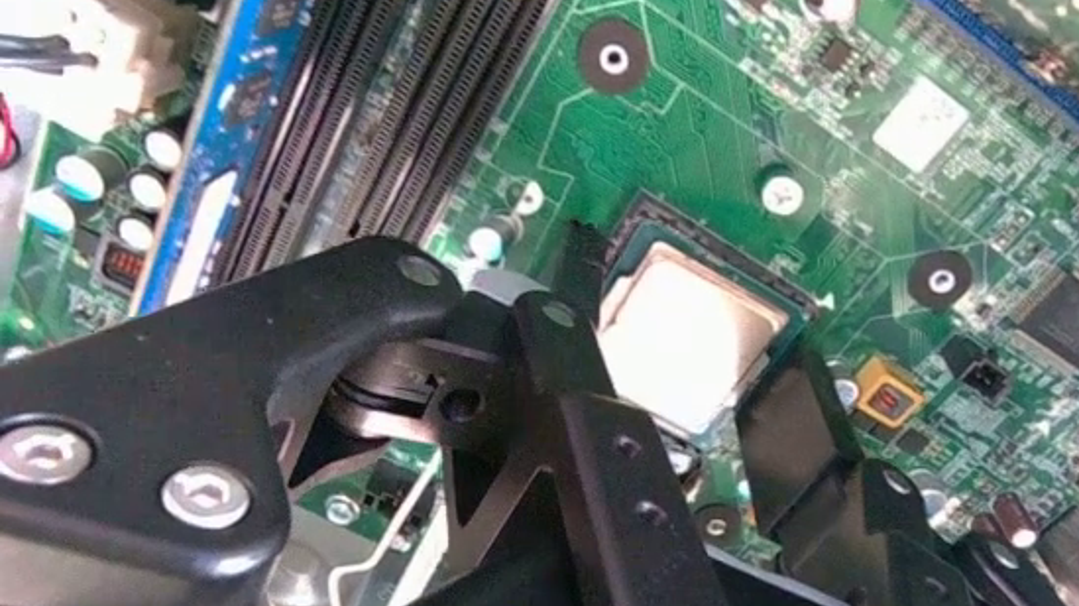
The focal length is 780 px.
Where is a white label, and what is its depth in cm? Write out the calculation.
Location: (928, 119)
Endpoints: (896, 106), (944, 145)
Apparent size = √((944 − 896)² + (145 − 106)²) = 62 px
Actual size ≈ 1.1 cm
Distance = focal length × actual size ÷ apparent size = 780 × 1.1 ÷ 62 = 13.8 cm
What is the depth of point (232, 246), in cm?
14.3
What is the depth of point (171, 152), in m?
0.128
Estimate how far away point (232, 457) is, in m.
0.069
